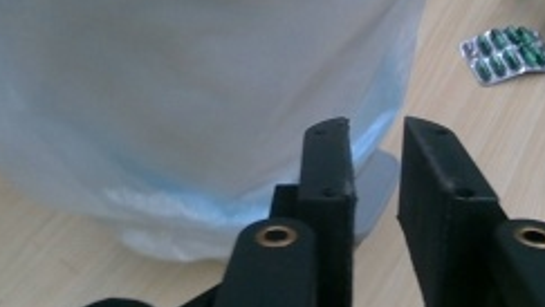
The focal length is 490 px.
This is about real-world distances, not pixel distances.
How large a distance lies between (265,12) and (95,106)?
7.7 centimetres

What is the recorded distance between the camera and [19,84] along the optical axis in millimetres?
179

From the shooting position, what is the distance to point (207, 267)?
0.326 meters

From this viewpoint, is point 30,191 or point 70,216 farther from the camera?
point 70,216

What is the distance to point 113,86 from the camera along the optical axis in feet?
0.579

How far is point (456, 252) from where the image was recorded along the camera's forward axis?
3.03 inches

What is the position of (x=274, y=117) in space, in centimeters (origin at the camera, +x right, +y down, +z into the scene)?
(0.1, -1.4, 19.4)

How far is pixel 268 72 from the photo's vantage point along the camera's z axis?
6.75 inches

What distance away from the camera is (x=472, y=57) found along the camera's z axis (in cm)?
41.2

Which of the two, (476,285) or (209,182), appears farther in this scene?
(209,182)

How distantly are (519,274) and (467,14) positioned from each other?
0.453 meters

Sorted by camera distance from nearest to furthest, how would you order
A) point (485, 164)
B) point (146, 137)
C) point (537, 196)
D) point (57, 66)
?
point (57, 66), point (146, 137), point (537, 196), point (485, 164)

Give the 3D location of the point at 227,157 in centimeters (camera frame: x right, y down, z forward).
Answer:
(-1.8, 0.2, 21.2)

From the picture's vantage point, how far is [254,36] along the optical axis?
158mm

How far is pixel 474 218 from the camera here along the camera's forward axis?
0.245 feet

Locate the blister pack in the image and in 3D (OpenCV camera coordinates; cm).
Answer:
(510, 57), at (20.5, -8.3, 39.4)

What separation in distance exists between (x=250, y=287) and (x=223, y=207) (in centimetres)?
17.9
